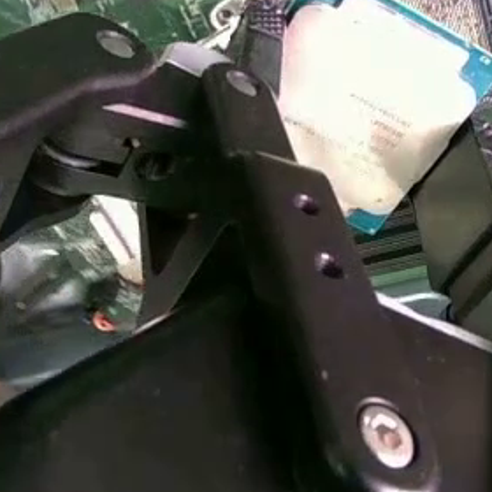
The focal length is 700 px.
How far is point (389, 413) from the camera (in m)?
0.06
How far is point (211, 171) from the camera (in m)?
0.10
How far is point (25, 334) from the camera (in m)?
0.31
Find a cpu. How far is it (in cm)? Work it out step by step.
Position in the image: (376, 99)
Edge pixels: (290, 2), (439, 156)
Span in the image = sqrt((439 - 290)**2 + (156 - 2)**2) = 214 px
Actual span ~ 4.6 cm
Distance = focal length * actual span / span in the image = 700 * 4.6 / 214 = 15.0 cm
